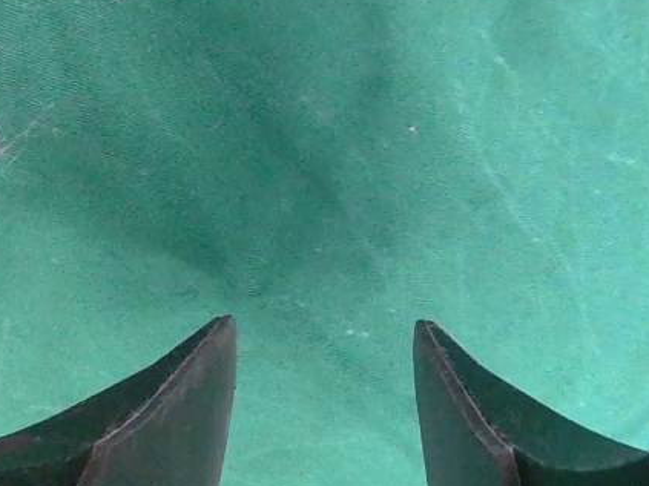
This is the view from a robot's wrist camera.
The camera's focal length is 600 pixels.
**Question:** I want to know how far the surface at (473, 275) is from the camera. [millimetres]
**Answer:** approximately 172 millimetres

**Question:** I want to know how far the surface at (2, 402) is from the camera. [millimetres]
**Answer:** approximately 176 millimetres

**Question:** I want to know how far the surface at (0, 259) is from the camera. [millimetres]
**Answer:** approximately 158 millimetres

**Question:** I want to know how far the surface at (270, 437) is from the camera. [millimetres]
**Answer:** approximately 190 millimetres

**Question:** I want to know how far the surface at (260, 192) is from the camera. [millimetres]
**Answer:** approximately 156 millimetres

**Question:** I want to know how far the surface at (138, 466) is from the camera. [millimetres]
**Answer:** approximately 82 millimetres

